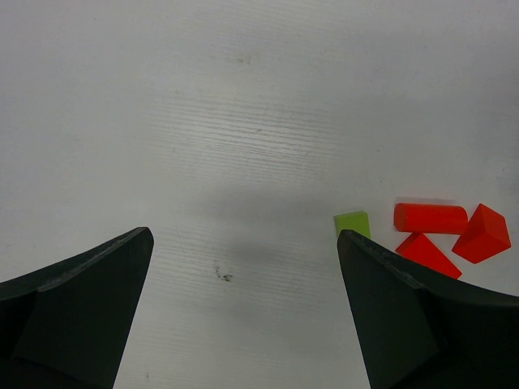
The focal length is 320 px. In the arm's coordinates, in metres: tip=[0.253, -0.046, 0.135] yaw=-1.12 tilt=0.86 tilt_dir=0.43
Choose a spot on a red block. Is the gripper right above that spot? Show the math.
Red block: pixel (485, 238)
Spot straight below the gripper: (247, 215)
Gap right in the image ≈ 0.192 m
Gap up in the image ≈ -0.017 m
Image right, in the arm's axes = (cos(yaw), sin(yaw)) = (cos(-1.12), sin(-1.12)) = (0.436, -0.900)
Image up, in the arm's axes = (-sin(yaw), cos(yaw)) = (0.900, 0.436)
Move = gap right × image right + gap up × image up = 0.192 × (0.436, -0.900) + (-0.017) × (0.900, 0.436) = (0.068, -0.180) m
Target = tip + move = (0.253, -0.046) + (0.068, -0.180) = (0.321, -0.226) m
Length of the move = √(0.068² + (-0.180)²) = 0.192 m
Lined up (within 0.02 m)? 0.192 ≥ 0.02, so no
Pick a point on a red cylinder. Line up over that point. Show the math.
Red cylinder: pixel (413, 218)
Spot straight below the gripper: (247, 215)
Gap right in the image ≈ 0.133 m
Gap up in the image ≈ -0.001 m
Image right, in the arm's axes = (cos(yaw), sin(yaw)) = (cos(-1.12), sin(-1.12)) = (0.436, -0.900)
Image up, in the arm's axes = (-sin(yaw), cos(yaw)) = (0.900, 0.436)
Move = gap right × image right + gap up × image up = 0.133 × (0.436, -0.900) + (-0.001) × (0.900, 0.436) = (0.057, -0.120) m
Target = tip + move = (0.253, -0.046) + (0.057, -0.120) = (0.310, -0.166) m
Length of the move = √(0.057² + (-0.120)²) = 0.133 m
Lined up before moving (within 0.02 m)? 0.133 ≥ 0.02, so no
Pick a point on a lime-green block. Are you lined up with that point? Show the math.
Lime-green block: pixel (355, 220)
Spot straight below the gripper: (247, 215)
Gap right in the image ≈ 0.089 m
Gap up in the image ≈ -0.004 m
Image right, in the arm's axes = (cos(yaw), sin(yaw)) = (cos(-1.12), sin(-1.12)) = (0.436, -0.900)
Image up, in the arm's axes = (-sin(yaw), cos(yaw)) = (0.900, 0.436)
Move = gap right × image right + gap up × image up = 0.089 × (0.436, -0.900) + (-0.004) × (0.900, 0.436) = (0.035, -0.082) m
Target = tip + move = (0.253, -0.046) + (0.035, -0.082) = (0.288, -0.128) m
Length of the move = √(0.035² + (-0.082)²) = 0.089 m
Lined up (within 0.02 m)? 0.089 ≥ 0.02, so no
